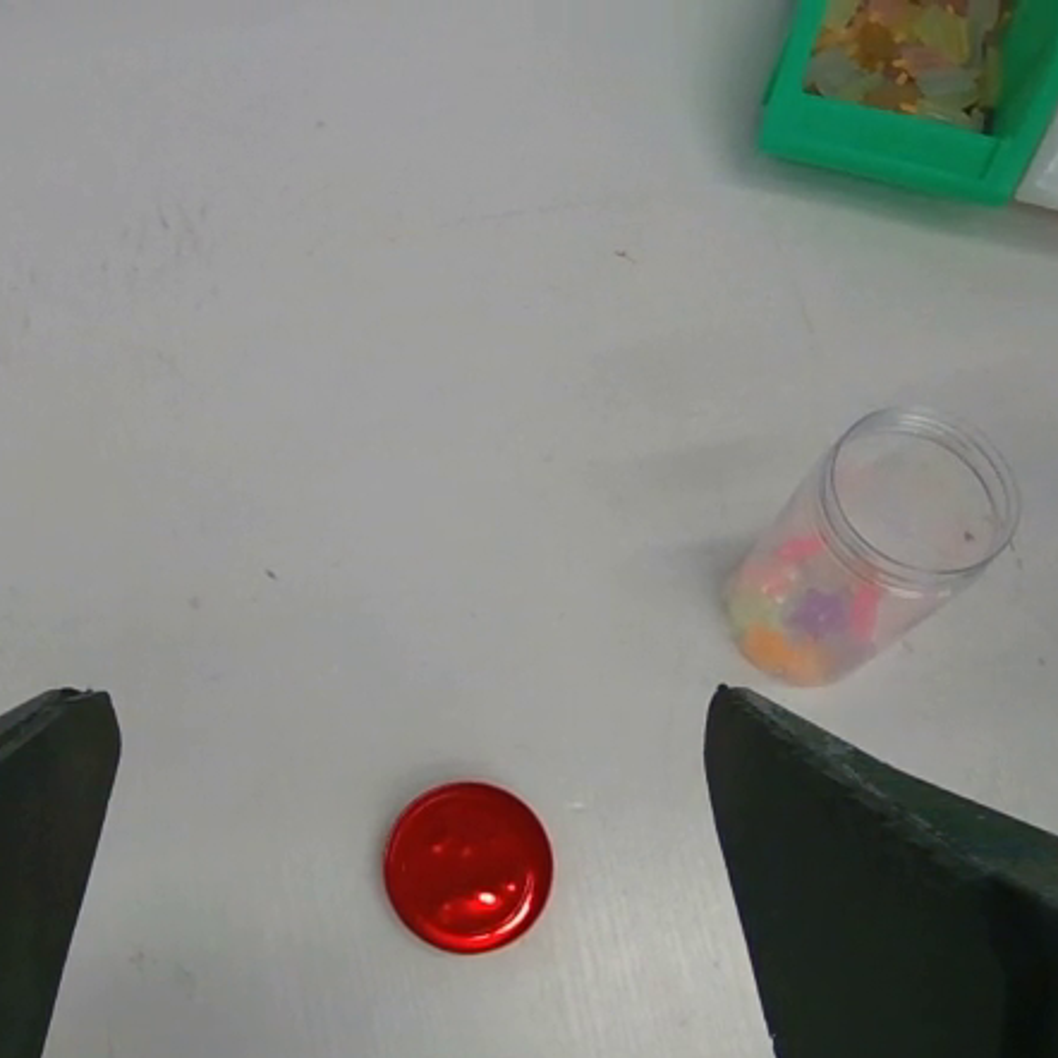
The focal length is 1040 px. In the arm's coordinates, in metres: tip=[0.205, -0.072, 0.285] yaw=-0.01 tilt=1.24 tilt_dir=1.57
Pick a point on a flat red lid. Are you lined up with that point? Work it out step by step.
Flat red lid: at (467, 867)
Where the gripper would land if it went straight down: (424, 881)
Gap right in the picture ≈ 0.016 m
Gap up in the picture ≈ 0.005 m
Picture right, in the arm's axes = (cos(yaw), sin(yaw)) = (cos(-0.01), sin(-0.01)) = (1.000, -0.010)
Picture up, in the arm's axes = (-sin(yaw), cos(yaw)) = (0.010, 1.000)
Move = gap right × picture right + gap up × picture up = 0.016 × (1.000, -0.010) + 0.005 × (0.010, 1.000) = (0.016, 0.005) m
Target = tip + move = (0.205, -0.072) + (0.016, 0.005) = (0.221, -0.067) m
Distance to move = √(0.016² + 0.005²) = 0.017 m
Lined up (within 0.02 m)? 0.017 < 0.02, so yes
